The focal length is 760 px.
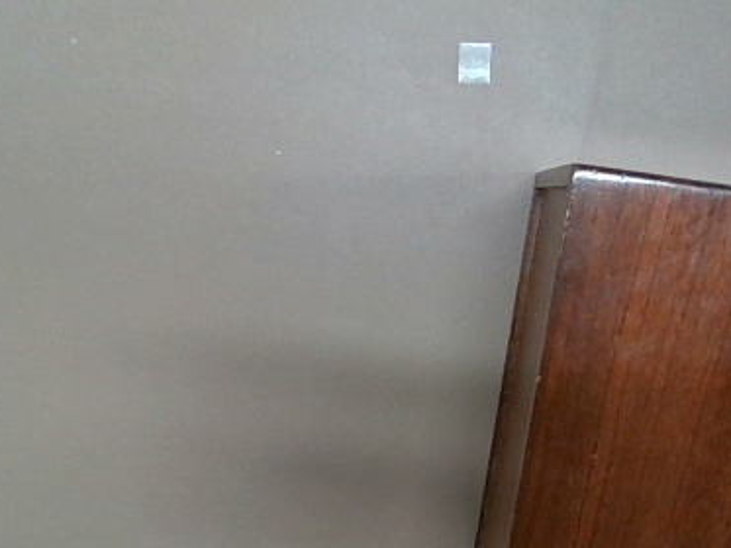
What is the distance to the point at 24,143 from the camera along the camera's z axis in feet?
2.083

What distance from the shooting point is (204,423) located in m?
0.643

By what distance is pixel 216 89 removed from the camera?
0.612m

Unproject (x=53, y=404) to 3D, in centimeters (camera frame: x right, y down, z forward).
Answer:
(-26.8, 11.3, 65.6)

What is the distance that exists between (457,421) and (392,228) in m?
0.167

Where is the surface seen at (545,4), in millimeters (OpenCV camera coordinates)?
(135, -200, 578)

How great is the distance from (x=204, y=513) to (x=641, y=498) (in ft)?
1.295

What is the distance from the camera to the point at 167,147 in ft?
2.039

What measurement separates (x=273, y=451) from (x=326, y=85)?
302mm

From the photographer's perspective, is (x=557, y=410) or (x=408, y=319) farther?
(x=408, y=319)

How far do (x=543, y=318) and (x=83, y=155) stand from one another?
40.7 centimetres

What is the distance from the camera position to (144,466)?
25.72 inches

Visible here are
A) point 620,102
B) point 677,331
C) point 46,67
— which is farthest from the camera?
point 46,67

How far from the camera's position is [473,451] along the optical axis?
619 millimetres

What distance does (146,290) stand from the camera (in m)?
0.636

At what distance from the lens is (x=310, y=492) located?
638 mm

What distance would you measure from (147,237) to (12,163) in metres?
0.125

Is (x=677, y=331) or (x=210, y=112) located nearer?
(x=677, y=331)

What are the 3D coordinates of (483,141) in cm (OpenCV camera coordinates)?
(9.1, -10.1, 59.3)

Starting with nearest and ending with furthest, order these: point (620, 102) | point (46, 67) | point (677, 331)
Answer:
point (677, 331) < point (620, 102) < point (46, 67)

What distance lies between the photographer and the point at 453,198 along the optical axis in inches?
23.62

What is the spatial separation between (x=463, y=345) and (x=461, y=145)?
0.158 meters

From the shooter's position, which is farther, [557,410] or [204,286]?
[204,286]
